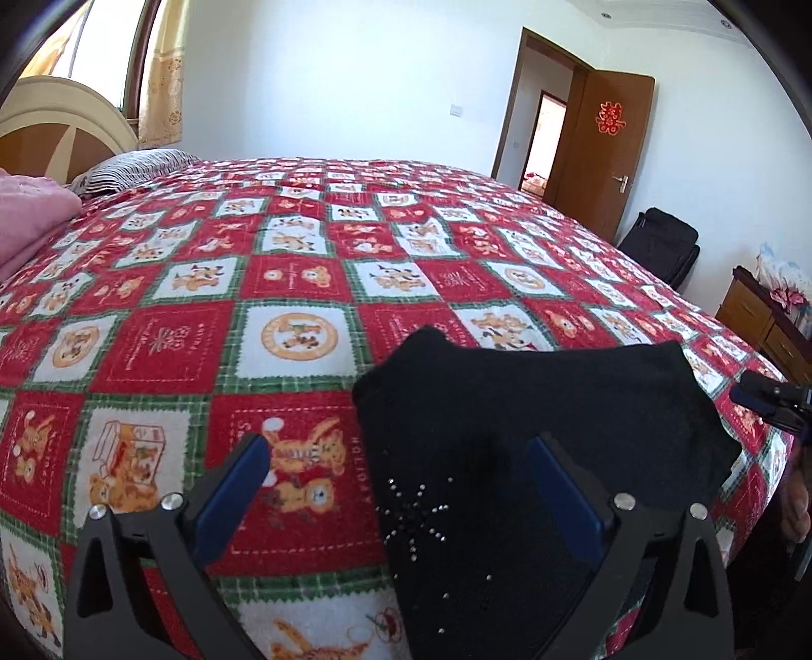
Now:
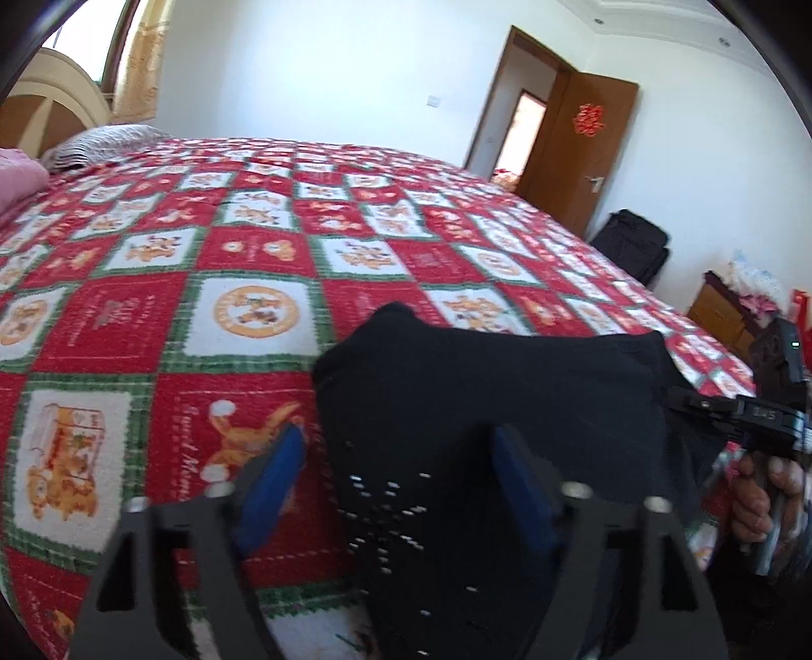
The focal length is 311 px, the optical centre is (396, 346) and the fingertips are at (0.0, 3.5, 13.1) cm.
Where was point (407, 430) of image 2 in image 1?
[433, 441]
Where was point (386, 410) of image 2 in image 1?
[416, 424]
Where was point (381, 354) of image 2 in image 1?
[412, 375]
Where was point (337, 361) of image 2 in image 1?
[373, 382]
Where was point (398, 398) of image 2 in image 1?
[426, 413]
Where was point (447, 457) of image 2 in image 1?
[475, 463]
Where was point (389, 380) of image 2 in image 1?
[419, 398]
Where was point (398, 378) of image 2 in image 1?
[427, 397]
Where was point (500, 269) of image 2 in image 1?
[526, 284]
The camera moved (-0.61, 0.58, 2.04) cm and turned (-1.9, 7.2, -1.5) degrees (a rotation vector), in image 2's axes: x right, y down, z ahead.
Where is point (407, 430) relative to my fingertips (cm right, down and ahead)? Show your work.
In image 1: (433, 441)
Lens distortion: too large to triangulate
Depth by eye ≈ 11.8 cm
Right of the camera = (x − centre x) × depth ÷ focal length = (407 − 396) × 11.8 ÷ 311 = 0.4 cm
Down from the camera = (y − centre y) × depth ÷ focal length = (430 − 346) × 11.8 ÷ 311 = 3.2 cm
Offset = (right, down, depth) − fingertips = (0.4, 3.2, 11.8) − (0.0, 3.5, 13.1) = (0.4, -0.3, -1.3) cm
If I closed now, would that point be between the fingertips? yes
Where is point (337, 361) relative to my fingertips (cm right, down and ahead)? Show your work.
In image 1: (373, 382)
Lens distortion: small
Corrected for the turn = (373, 382) rotated by (1.9, -7.2, 1.5) degrees = (332, 371)
Parallax in y = 371 − 361 = 10 px
Pixels from centre = 371 − 346 = 25 px
Depth = (focal length × move down − pixels from centre × move ahead) ÷ parallax = (311 × 0.58 − 25 × 2.04) ÷ 10 = (180.38 − 51) ÷ 10 = 129.38 ÷ 10 = 12.9 cm
Right of the camera = (x − centre x) × depth ÷ focal length = (337 − 396) × 12.9 ÷ 311 = -2.4 cm
Down from the camera = (y − centre y) × depth ÷ focal length = (361 − 346) × 12.9 ÷ 311 = 0.6 cm
Offset = (right, down, depth) − fingertips = (-2.4, 0.6, 12.9) − (0.0, 3.5, 13.1) = (-2.4, -2.9, -0.2) cm
If I closed now, would that point be between the fingertips? no
